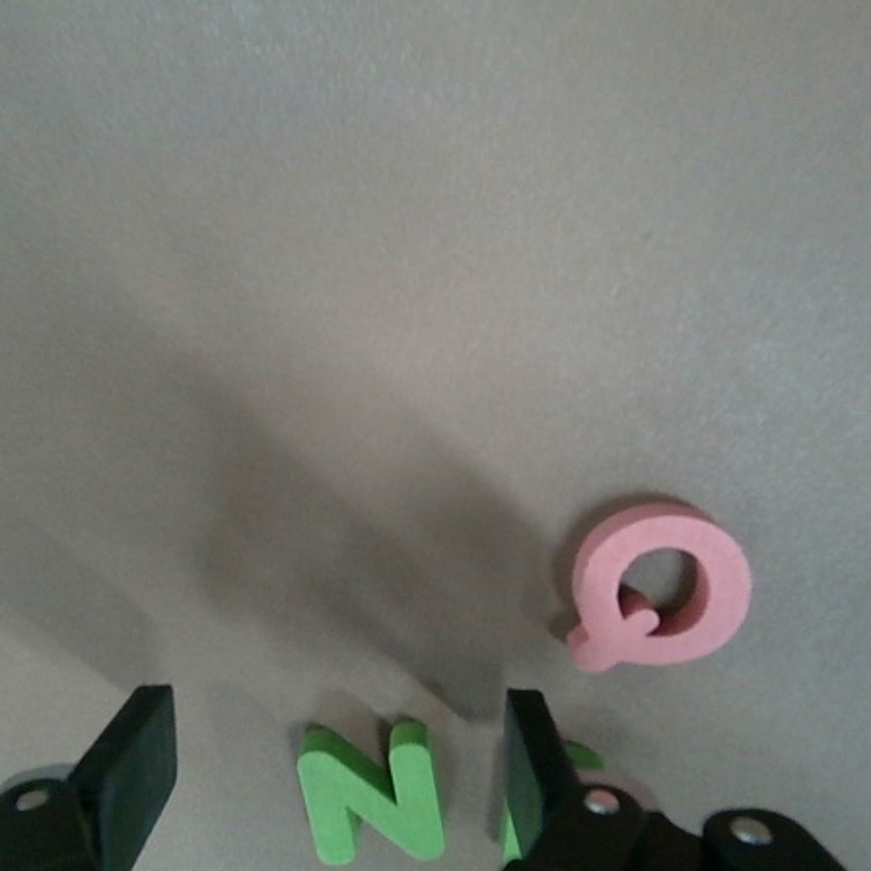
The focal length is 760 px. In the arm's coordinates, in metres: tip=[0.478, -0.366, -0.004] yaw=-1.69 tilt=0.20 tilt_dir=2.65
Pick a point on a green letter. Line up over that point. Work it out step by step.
Green letter: pixel (347, 788)
Where the gripper would land: (338, 746)
Gap right in the picture ≈ 0.002 m
Gap up in the picture ≈ -0.009 m
Picture right, in the arm's axes = (cos(yaw), sin(yaw)) = (cos(-1.69), sin(-1.69)) = (-0.119, -0.993)
Picture up, in the arm's axes = (-sin(yaw), cos(yaw)) = (0.993, -0.119)
Move = gap right * picture right + gap up * picture up = 0.002 * (-0.119, -0.993) + (-0.009) * (0.993, -0.119) = (-0.009, -0.001) m
Goal = tip + move = (0.478, -0.366) + (-0.009, -0.001) = (0.469, -0.367) m
Length of the move = sqrt((-0.009)^2 + (-0.001)^2) = 0.009 m
Lined up before the move (within 0.02 m)? 0.009 < 0.02, so yes
